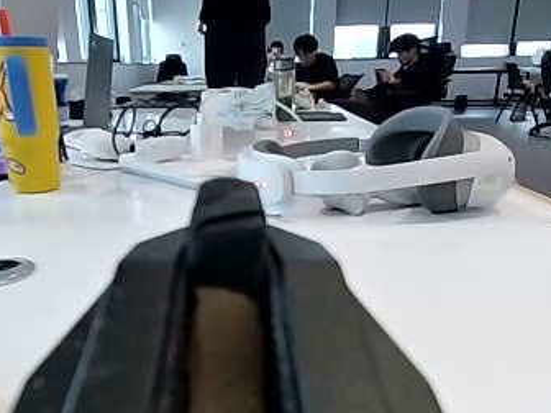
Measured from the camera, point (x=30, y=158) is 23.5 in away.
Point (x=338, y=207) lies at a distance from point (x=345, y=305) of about 16.5 in.
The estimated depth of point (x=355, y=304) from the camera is 2.9 in.
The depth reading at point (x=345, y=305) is 2.9 in.
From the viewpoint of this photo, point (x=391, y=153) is 20.9 in away.
